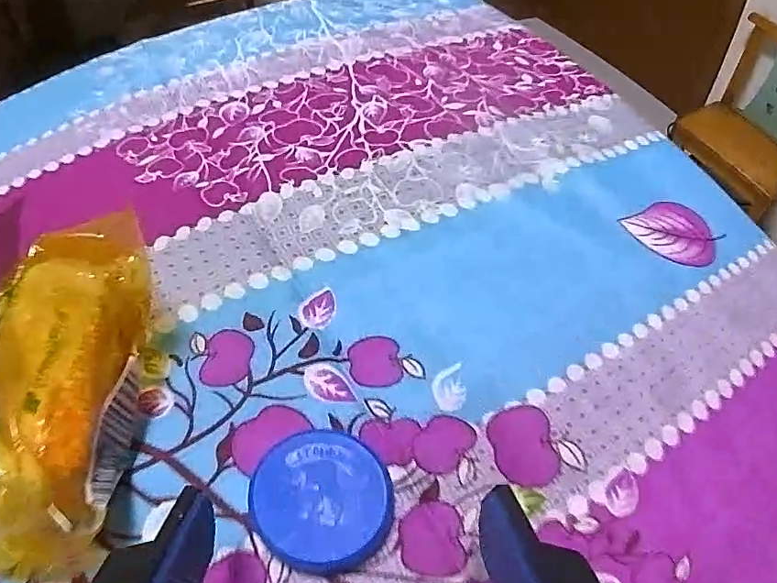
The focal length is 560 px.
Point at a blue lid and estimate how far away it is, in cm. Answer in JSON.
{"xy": [320, 500], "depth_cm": 14.7}
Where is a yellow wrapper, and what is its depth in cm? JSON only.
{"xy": [59, 388], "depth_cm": 13.6}
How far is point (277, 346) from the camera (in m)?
0.183
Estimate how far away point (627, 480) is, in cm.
15.8
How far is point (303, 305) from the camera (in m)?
0.191
